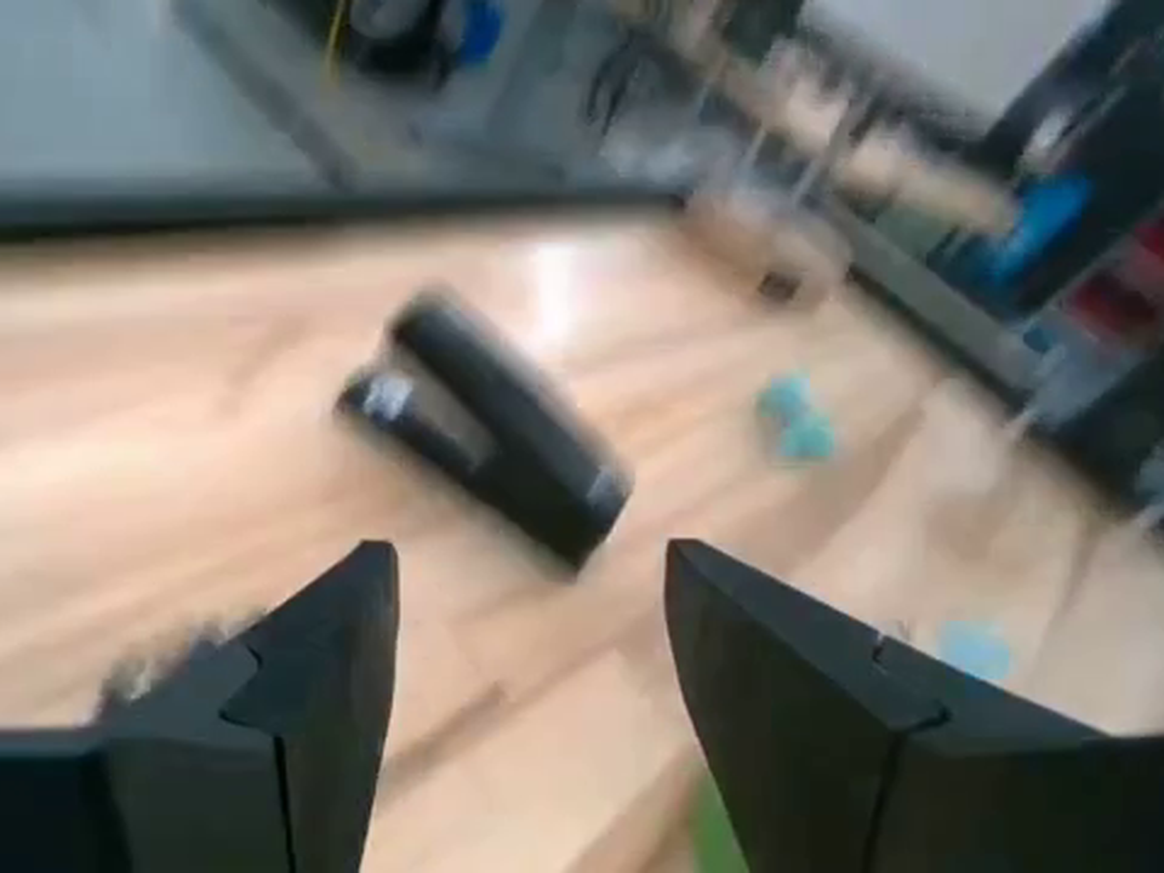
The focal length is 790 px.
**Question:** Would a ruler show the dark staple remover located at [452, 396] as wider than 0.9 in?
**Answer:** yep

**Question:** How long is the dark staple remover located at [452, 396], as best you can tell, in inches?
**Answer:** 4.2 in

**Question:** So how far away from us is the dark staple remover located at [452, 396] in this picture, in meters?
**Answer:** 0.299 m

